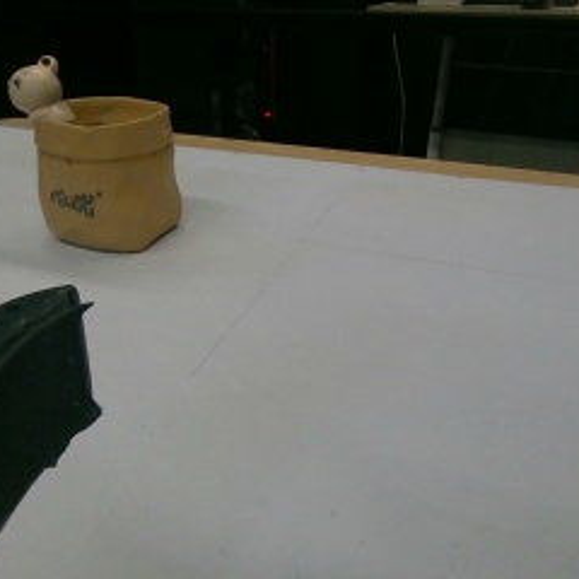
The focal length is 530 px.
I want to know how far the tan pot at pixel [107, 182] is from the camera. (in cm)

about 29.4 centimetres

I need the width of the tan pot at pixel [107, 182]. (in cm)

about 7.6 centimetres

